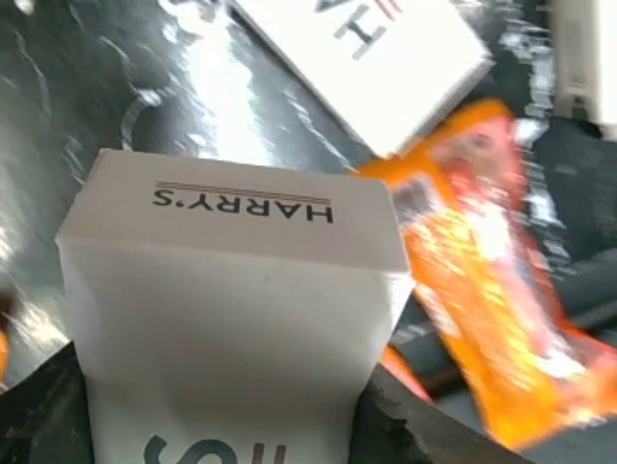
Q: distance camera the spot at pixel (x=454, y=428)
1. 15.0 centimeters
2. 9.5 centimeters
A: 2.
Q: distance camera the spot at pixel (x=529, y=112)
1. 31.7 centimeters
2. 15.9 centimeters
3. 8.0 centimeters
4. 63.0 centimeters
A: 1.
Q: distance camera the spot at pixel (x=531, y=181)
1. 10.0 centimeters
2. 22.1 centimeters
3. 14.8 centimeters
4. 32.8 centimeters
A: 4.
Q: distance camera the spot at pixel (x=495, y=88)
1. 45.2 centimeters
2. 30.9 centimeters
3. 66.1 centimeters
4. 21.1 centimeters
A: 2.
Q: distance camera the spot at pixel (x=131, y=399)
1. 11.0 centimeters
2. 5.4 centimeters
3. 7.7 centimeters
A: 1.
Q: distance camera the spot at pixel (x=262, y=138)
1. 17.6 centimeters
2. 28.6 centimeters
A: 2.
